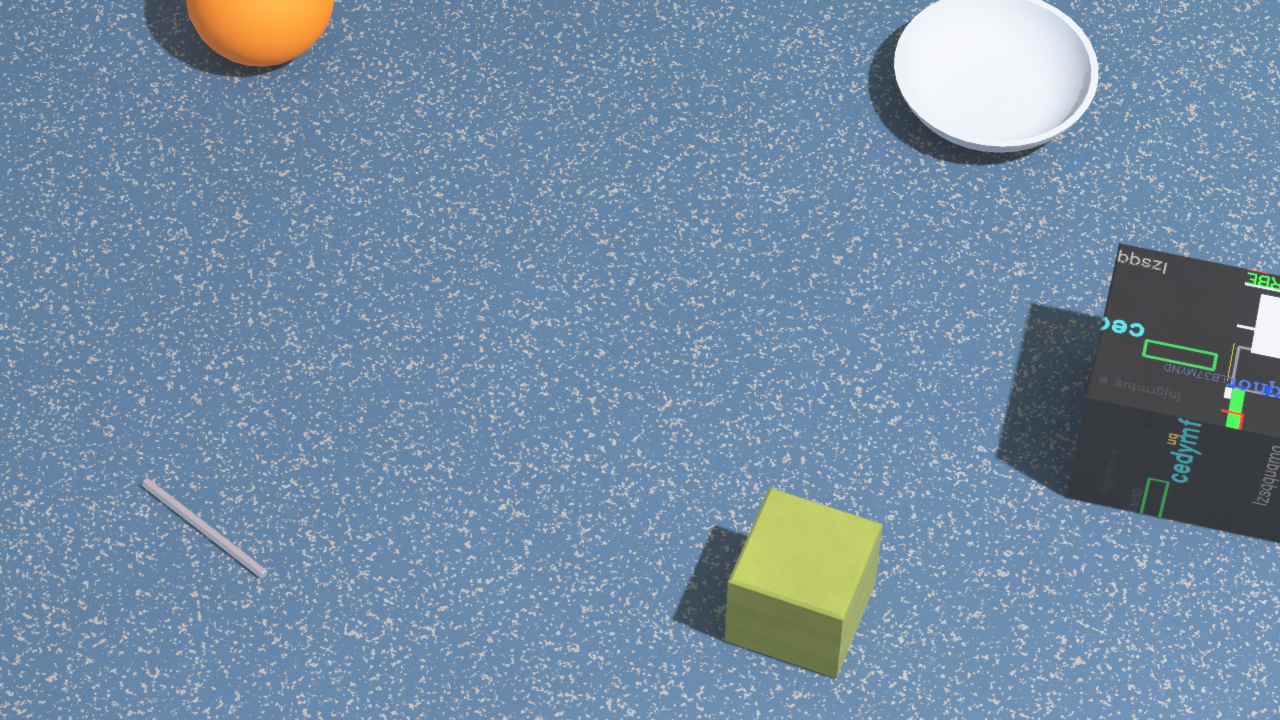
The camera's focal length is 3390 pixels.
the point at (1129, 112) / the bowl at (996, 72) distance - 6 centimeters
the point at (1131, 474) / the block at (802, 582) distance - 15 centimeters
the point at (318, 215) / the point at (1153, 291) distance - 36 centimeters
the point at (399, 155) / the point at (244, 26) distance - 9 centimeters
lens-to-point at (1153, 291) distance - 133 centimeters
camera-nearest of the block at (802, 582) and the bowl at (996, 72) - the block
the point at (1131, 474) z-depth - 134 centimeters
